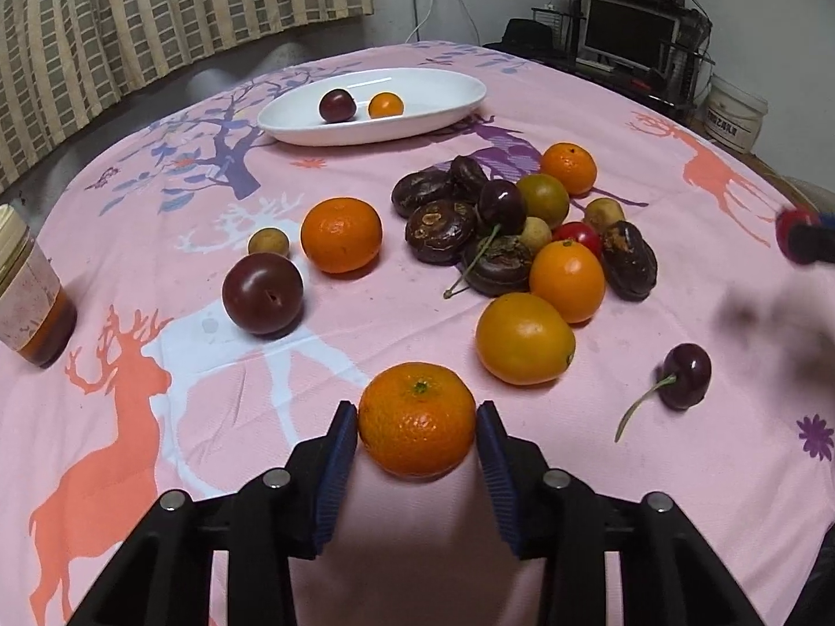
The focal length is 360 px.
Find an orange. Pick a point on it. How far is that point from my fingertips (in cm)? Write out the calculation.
Where the fingertips would meet: pixel (414, 417), depth ≈ 13.1 cm
Orange: pixel (415, 407), depth ≈ 11.2 cm
Forward = object depth − fingertip depth = 11.2 − 13.1 = -1.9 cm
Right of the fingertips ≈ 0.0 cm
Down from the fingertips ≈ -0.8 cm
Distance = √(forward² + right² + down²) = √((-1.9)² + 0.0² + (-0.8)²) = 2.1 cm
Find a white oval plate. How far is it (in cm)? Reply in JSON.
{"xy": [437, 99], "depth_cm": 37.3}
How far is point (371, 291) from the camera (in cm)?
18.7
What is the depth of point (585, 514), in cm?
6.2
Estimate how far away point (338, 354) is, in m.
0.162
